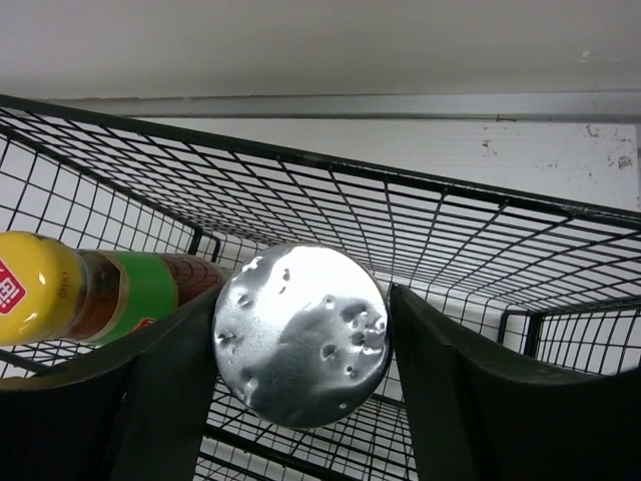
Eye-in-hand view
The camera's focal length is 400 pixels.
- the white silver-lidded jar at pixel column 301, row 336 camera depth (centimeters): 11.5
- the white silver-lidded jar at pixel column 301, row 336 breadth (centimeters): 5.2
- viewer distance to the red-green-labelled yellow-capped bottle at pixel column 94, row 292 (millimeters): 124
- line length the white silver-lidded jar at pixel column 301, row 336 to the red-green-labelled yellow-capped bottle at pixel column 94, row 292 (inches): 2.7
